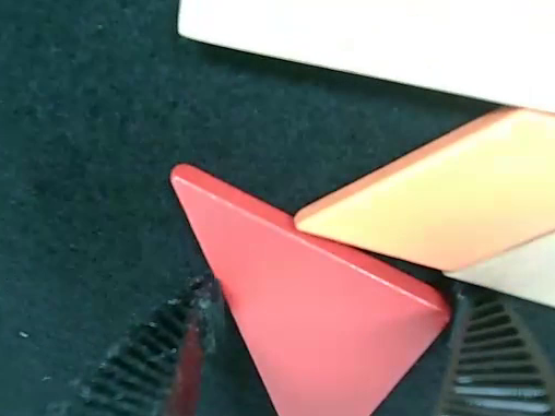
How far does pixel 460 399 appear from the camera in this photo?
8.5 cm

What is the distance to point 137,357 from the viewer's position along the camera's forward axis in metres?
0.10

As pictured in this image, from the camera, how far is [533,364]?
0.09 meters

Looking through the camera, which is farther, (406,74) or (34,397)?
(34,397)

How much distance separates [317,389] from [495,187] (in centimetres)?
6.7

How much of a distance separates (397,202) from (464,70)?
1.10 inches

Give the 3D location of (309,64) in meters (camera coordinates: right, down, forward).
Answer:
(0.006, -0.029, 0.100)

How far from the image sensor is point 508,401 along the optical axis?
3.28 inches

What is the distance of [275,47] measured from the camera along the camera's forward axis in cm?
9.2

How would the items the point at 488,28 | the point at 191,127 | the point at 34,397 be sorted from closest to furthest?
the point at 488,28 → the point at 191,127 → the point at 34,397

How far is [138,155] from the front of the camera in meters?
0.11

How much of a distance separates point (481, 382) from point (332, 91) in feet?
0.20

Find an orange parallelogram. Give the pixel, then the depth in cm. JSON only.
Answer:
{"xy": [474, 199], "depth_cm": 9.8}

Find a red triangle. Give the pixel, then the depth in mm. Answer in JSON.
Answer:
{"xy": [321, 325], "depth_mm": 117}

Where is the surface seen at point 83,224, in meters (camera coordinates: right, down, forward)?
(-0.049, 0.004, 0.125)

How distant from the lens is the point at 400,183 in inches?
3.99

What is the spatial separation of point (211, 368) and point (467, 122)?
0.301ft

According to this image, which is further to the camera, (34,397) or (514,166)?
(34,397)

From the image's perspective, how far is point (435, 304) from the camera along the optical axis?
0.11 meters
